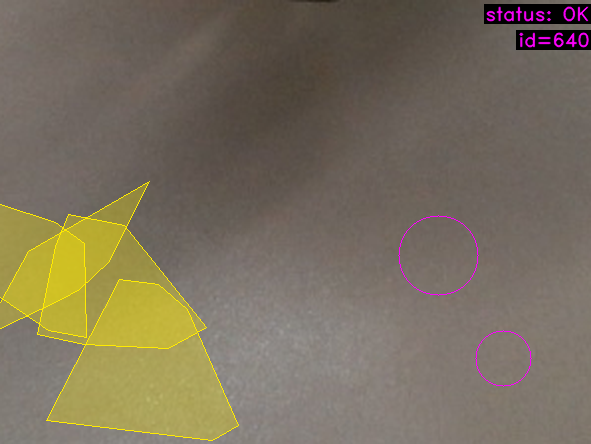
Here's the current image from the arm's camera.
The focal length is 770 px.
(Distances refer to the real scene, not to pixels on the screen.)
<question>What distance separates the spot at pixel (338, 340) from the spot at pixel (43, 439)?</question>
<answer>3.1 in</answer>
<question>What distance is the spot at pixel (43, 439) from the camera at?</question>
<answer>7.7 in</answer>
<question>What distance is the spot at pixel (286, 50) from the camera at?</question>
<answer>8.0 in</answer>
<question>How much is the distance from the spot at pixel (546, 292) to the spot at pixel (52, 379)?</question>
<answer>5.0 in</answer>
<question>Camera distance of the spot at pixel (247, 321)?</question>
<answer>7.8 in</answer>
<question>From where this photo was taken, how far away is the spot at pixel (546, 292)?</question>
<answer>7.9 in</answer>
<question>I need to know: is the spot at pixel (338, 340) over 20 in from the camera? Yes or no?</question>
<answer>no</answer>
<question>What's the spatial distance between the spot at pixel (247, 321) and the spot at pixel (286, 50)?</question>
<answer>2.8 in</answer>
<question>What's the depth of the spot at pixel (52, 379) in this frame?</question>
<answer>7.8 in</answer>
